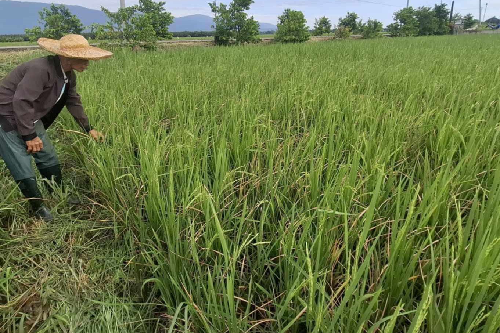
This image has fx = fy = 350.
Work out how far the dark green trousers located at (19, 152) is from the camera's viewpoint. ~2.03 m.
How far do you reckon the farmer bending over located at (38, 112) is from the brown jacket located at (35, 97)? ~0.19 m.
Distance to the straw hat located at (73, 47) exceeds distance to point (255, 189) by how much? ~0.31 m.
